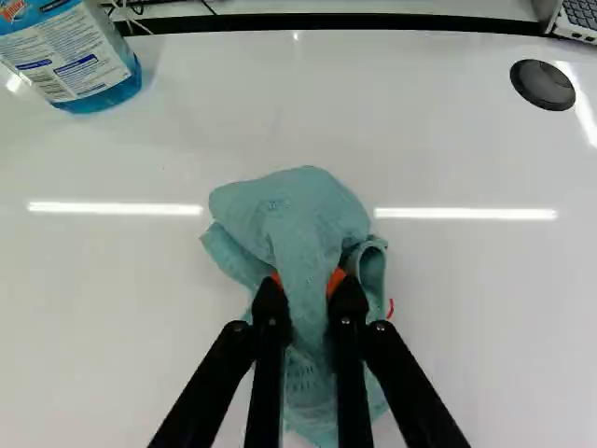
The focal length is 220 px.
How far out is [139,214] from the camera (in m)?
0.23

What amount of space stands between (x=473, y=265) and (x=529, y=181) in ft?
0.41

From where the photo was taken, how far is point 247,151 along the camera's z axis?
249mm

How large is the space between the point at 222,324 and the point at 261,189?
0.428 feet

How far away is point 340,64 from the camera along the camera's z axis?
0.29 metres

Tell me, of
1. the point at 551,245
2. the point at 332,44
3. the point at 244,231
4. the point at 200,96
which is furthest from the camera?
the point at 332,44

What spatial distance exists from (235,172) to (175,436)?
0.709 feet

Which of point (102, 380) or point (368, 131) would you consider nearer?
point (102, 380)

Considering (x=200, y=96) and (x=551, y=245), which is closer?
(x=551, y=245)

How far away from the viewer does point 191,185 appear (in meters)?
0.24

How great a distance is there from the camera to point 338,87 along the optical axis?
27.6 cm

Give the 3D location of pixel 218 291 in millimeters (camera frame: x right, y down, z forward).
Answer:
(-81, 54, 204)

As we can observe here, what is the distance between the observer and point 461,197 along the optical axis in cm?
23.2

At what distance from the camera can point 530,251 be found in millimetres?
215

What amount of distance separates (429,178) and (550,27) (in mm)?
312

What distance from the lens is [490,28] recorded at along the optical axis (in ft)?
1.02

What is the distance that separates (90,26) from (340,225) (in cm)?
30.4

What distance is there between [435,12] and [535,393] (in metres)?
0.47

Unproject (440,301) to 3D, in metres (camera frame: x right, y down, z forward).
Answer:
(0.122, 0.062, 0.201)

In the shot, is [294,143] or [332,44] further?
[332,44]

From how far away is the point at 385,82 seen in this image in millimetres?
278

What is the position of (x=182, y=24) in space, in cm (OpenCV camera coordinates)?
(-17.8, -29.6, 31.0)

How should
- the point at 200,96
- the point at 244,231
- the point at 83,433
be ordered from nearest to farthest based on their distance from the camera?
1. the point at 244,231
2. the point at 83,433
3. the point at 200,96
